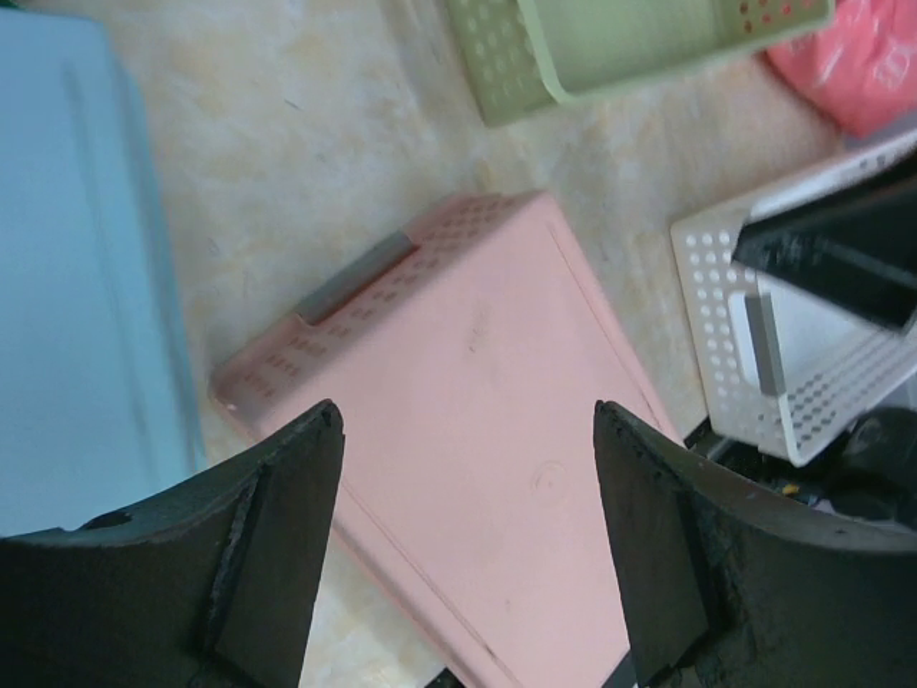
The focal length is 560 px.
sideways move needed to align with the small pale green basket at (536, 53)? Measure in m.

Right 0.034 metres

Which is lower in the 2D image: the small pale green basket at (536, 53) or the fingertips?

The fingertips

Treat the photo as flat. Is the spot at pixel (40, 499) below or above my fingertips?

Below

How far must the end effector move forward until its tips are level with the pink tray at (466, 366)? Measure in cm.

8.9 centimetres

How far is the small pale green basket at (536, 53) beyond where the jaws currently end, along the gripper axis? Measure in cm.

22.0 centimetres

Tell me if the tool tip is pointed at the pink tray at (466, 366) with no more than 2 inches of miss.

No

